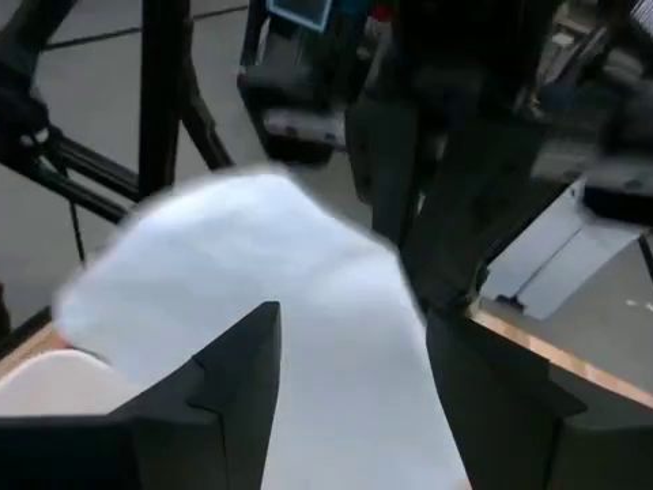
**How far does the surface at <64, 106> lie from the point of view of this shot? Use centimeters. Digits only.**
203.5

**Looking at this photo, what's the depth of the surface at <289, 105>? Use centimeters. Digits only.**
19.8

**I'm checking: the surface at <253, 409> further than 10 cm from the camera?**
no

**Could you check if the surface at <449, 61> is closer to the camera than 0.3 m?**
yes

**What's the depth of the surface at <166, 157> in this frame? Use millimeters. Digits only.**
496

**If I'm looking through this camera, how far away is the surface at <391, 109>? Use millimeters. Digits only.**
168

